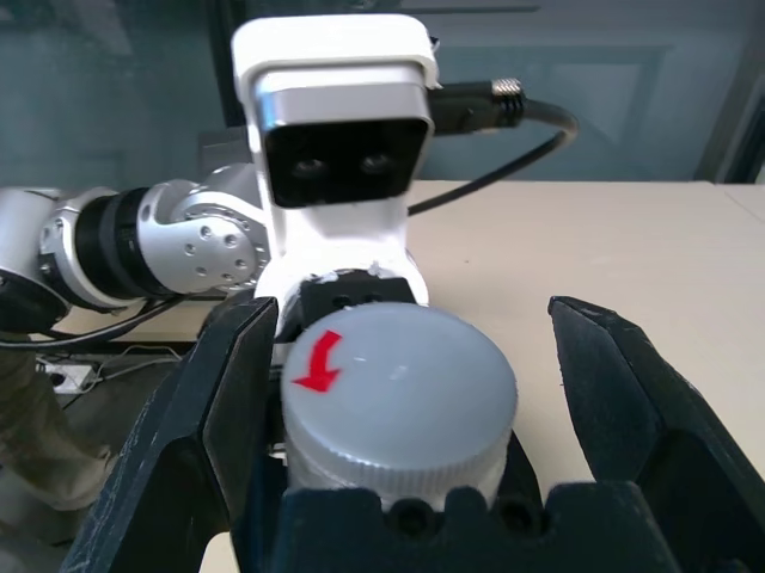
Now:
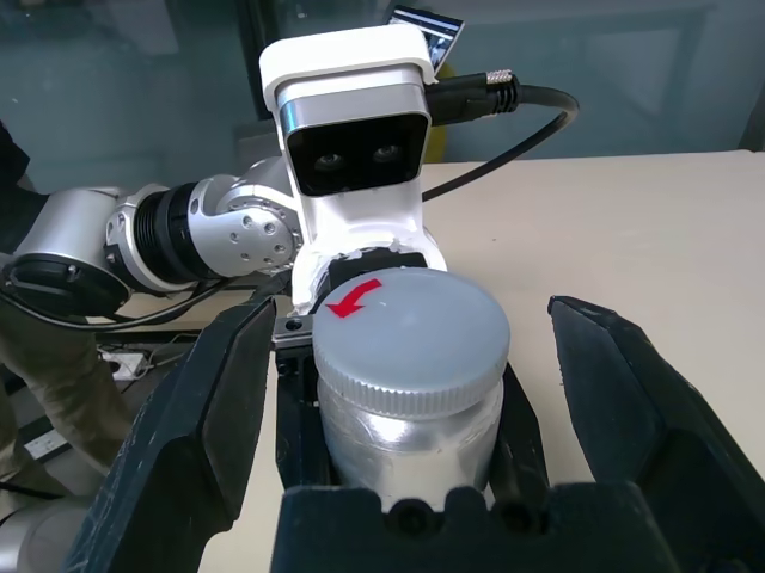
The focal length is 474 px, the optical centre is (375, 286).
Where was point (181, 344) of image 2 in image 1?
[134, 356]
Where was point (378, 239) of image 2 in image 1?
[356, 260]
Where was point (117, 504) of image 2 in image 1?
on the gripper
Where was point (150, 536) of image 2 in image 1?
on the gripper
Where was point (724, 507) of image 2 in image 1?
on the gripper
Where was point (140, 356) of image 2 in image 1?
[88, 368]
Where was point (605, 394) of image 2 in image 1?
on the gripper
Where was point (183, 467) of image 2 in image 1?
on the gripper
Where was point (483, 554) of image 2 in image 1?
on the gripper
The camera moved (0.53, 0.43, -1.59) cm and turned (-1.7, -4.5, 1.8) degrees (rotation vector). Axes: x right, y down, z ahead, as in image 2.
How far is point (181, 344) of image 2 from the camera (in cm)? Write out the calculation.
In image 1: (134, 356)
Lens distortion: small
Corrected for the turn = (134, 356) rotated by (1.7, 4.5, -1.8) degrees = (182, 346)
Parallax in y = 346 − 344 = 2 px, too small to triangulate
Depth ≈ 95.7 cm
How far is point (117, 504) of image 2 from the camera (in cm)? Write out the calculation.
In image 1: it moves with the camera, so can't triangulate
Depth ≈ 6.2 cm
